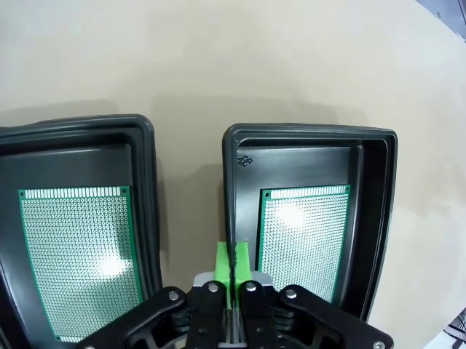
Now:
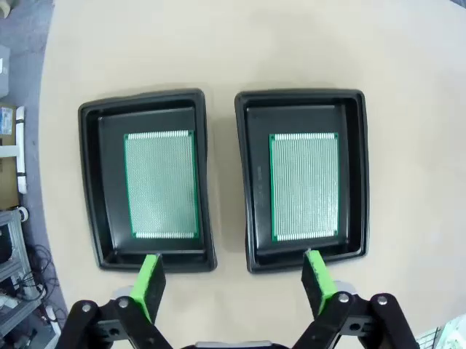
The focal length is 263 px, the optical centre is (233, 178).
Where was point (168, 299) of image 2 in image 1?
out of view
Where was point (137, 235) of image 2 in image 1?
[63, 339]
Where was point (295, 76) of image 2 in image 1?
[300, 99]
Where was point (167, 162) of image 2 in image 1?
[90, 239]
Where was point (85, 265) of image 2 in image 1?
out of view
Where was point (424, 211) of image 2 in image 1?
[419, 263]
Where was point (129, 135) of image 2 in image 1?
[28, 192]
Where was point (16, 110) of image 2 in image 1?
out of view
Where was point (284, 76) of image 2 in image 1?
[284, 97]
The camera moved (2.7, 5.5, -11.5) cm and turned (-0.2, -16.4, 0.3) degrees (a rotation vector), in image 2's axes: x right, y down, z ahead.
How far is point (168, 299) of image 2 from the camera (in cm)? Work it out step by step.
Same point in image 1: out of view, so can't triangulate
Estimated depth ≈ 30.3 cm
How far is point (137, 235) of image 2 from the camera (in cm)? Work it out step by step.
Same point in image 1: (63, 339)
Lens distortion: too large to triangulate
Estimated depth ≈ 28.9 cm
